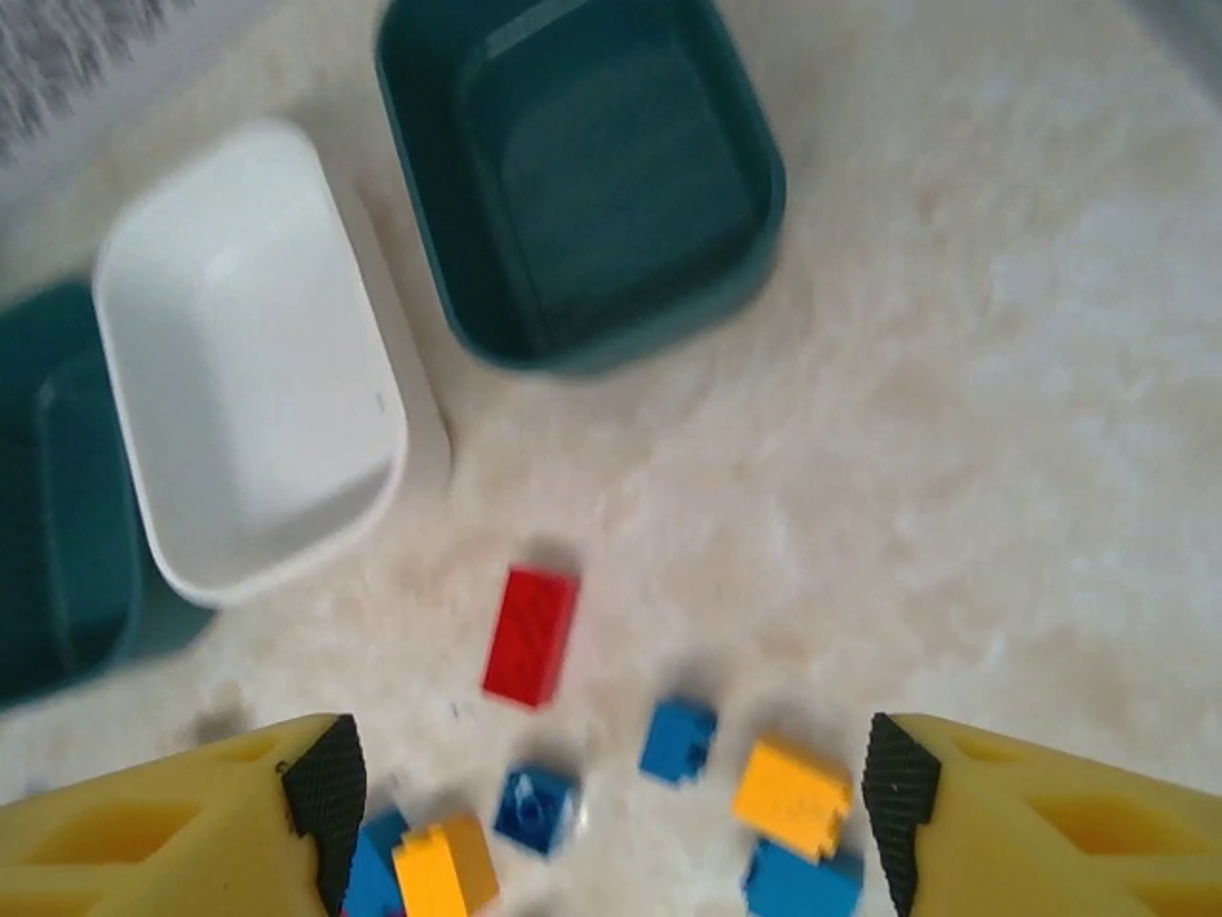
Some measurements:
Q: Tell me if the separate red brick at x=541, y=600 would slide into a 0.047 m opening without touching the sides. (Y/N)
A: Y.
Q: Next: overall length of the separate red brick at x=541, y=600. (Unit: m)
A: Around 0.063 m.
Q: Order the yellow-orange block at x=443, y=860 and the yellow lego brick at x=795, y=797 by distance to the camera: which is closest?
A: The yellow lego brick.
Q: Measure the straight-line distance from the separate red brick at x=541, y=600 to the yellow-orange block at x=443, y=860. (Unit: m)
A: Around 0.129 m.
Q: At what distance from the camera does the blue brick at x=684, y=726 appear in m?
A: Around 0.321 m.
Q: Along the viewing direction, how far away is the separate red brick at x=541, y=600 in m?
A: Around 0.362 m.
